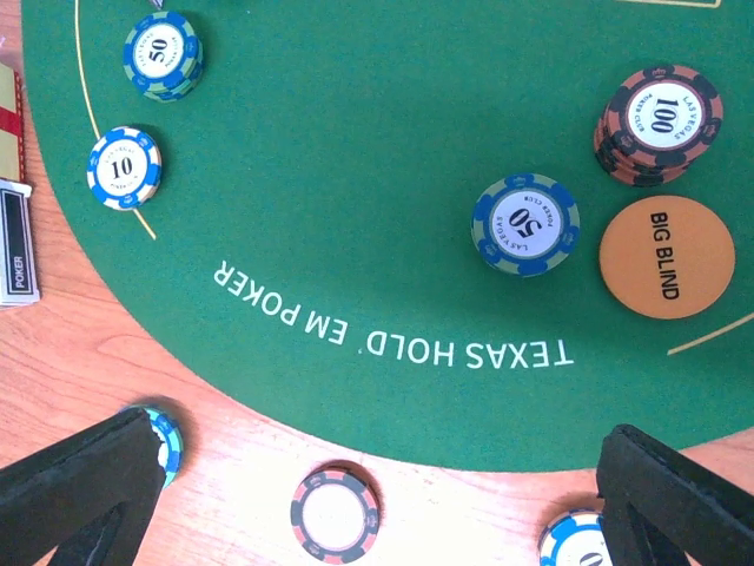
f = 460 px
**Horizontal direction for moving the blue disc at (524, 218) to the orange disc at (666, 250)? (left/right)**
right

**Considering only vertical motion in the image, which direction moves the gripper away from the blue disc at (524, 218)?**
down

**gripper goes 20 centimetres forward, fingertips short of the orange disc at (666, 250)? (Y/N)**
N

